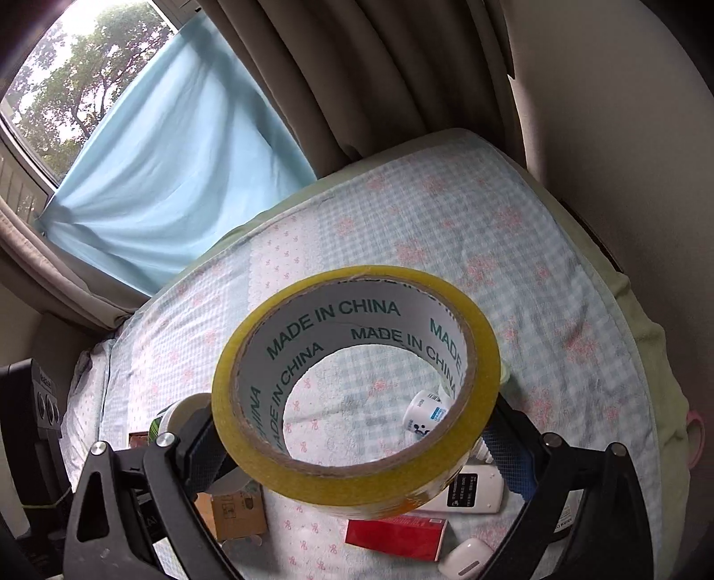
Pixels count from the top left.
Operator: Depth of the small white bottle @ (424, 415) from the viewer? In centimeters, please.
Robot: 24.2 cm
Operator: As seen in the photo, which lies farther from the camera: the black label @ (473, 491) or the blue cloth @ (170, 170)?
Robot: The blue cloth
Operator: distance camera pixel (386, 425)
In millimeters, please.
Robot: 294 mm
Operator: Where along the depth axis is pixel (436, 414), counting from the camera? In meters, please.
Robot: 0.237 m
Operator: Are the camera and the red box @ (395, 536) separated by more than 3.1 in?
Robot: Yes
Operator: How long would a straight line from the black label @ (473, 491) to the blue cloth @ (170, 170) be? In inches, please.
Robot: 43.3 in
